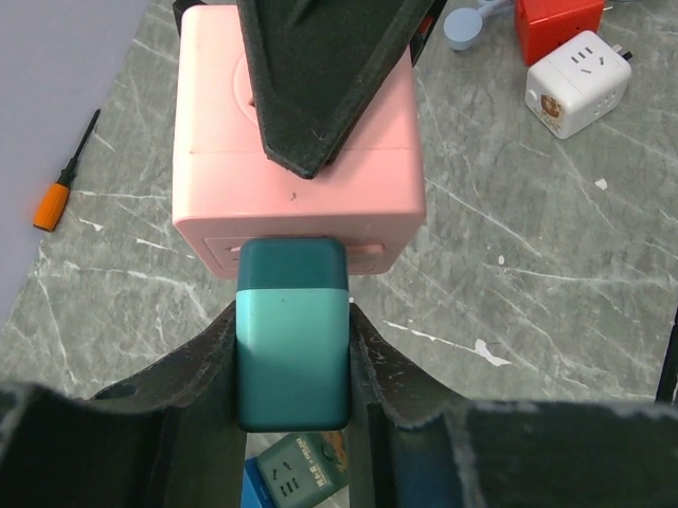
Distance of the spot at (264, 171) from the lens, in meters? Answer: 0.106 meters
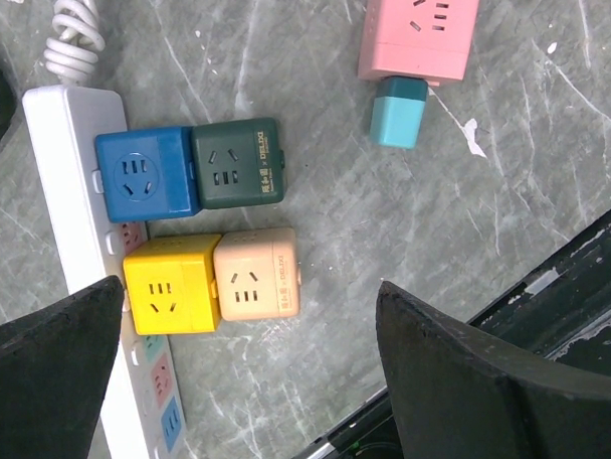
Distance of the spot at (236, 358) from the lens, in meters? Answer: 0.380 meters
